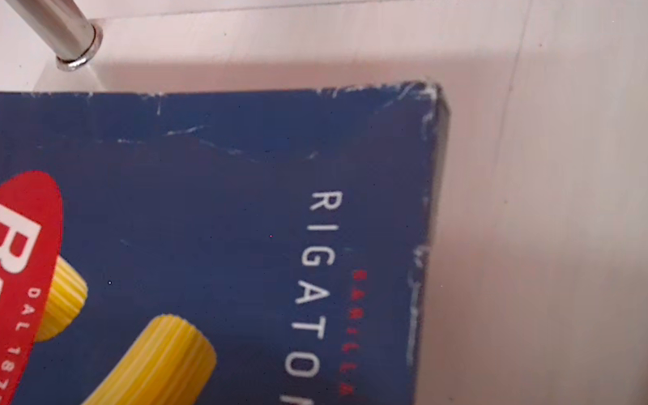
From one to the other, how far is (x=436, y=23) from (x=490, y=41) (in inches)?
0.82

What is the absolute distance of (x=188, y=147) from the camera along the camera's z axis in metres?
0.13

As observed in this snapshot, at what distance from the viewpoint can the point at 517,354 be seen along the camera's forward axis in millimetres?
171

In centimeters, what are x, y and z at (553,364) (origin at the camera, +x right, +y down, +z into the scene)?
(5.7, 4.1, 16.9)

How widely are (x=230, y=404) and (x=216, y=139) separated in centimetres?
6.1

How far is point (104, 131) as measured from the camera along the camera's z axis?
0.14 metres

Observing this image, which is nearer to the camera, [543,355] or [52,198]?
[52,198]

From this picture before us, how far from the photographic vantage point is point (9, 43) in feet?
1.39

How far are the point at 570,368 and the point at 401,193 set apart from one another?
80 millimetres

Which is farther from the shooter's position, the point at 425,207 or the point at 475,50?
the point at 475,50

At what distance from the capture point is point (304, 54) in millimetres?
241

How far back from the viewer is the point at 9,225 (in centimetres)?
12.2

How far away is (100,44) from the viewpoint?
28.2 centimetres

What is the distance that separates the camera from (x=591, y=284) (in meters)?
0.18

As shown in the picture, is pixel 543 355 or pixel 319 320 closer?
pixel 319 320

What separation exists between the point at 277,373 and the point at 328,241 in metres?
0.03

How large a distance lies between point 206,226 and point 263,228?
0.01 metres

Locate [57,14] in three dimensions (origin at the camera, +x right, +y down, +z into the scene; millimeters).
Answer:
(-136, -93, 260)

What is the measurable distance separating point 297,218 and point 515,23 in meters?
0.14

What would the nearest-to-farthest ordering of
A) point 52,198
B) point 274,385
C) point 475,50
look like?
1. point 274,385
2. point 52,198
3. point 475,50

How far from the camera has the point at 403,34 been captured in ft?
0.77

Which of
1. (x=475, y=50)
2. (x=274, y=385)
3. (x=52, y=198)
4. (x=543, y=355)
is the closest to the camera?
(x=274, y=385)

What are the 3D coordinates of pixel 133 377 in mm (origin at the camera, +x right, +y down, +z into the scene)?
(-37, 33, 101)
